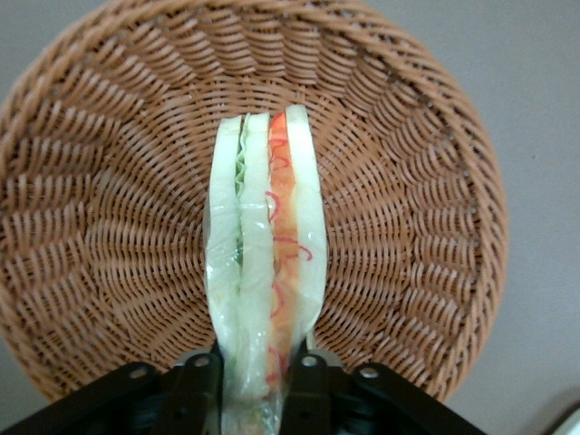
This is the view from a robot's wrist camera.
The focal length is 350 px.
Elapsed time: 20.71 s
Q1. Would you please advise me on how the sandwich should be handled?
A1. Please hold it gently, as the soft bread and filling could be squashed by a tight grip.

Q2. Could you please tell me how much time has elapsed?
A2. 20.71 seconds

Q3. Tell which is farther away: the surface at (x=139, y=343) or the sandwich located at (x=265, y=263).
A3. The surface at (x=139, y=343).

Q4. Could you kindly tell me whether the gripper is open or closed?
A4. The gripper is partly open, with its jaws on either side of the wrapped sandwich.

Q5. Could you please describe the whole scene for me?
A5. A wrapped white-bread sandwich with green and orange-red filling is seen from above, with a round woven wicker basket behind it. The black jaws of a gripper reach in from the bottom of the view. The surface around the basket is plain grey.

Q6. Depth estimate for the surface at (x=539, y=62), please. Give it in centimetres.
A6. 22.6 cm.

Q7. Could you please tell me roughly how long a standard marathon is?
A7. About 42.2 kilometres

